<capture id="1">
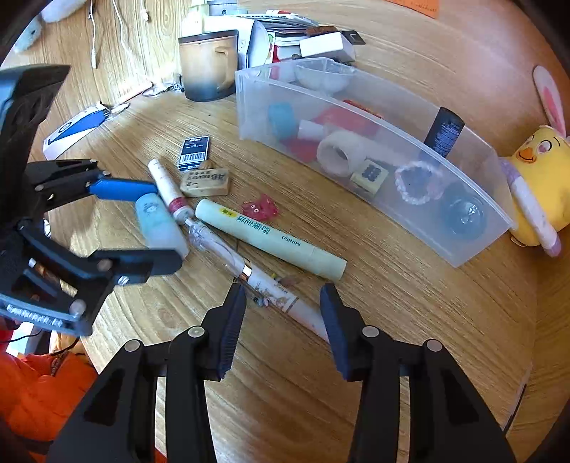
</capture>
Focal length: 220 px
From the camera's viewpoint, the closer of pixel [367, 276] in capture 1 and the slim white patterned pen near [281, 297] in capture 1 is the slim white patterned pen near [281, 297] in capture 1.
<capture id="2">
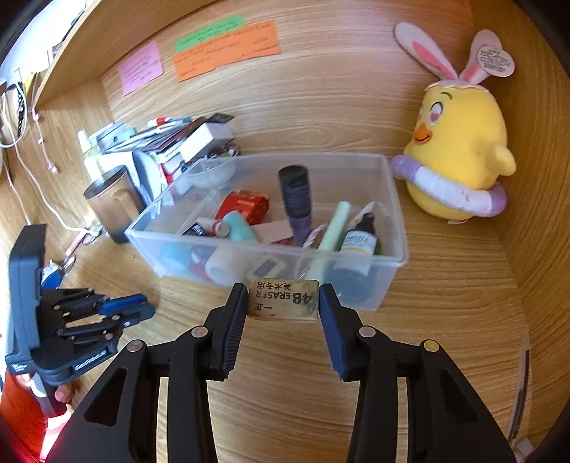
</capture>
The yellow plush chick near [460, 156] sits 6.0 inches from the camera.
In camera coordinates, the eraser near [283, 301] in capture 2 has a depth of 4.7 inches.
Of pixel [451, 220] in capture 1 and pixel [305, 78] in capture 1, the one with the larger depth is pixel [305, 78] in capture 1.
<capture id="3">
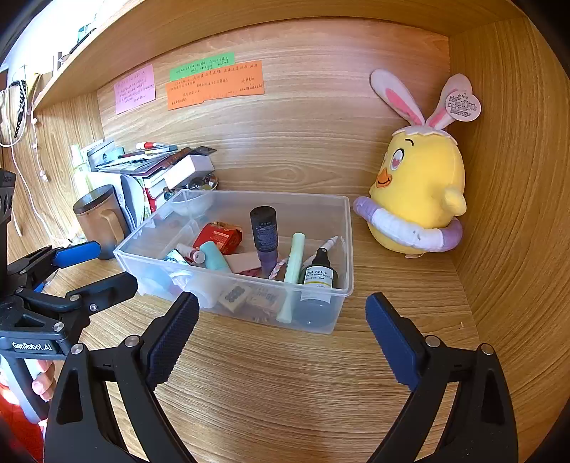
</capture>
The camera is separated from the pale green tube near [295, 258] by 9.7 inches.
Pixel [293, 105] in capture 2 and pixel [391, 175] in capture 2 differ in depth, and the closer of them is pixel [391, 175] in capture 2.
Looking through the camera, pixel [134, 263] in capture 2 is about 10.9 inches away.
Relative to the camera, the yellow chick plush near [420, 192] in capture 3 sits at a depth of 8.1 inches.
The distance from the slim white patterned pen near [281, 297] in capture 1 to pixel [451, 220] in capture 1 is 5.3 inches.
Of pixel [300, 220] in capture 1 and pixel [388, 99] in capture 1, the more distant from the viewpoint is pixel [388, 99] in capture 1.
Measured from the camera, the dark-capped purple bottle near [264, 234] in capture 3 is 8.8 inches away.
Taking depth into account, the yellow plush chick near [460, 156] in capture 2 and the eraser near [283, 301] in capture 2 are 8.4 inches apart.
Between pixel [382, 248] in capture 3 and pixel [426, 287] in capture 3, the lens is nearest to pixel [426, 287] in capture 3.
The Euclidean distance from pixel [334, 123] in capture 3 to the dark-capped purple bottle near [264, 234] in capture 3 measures 9.3 inches.
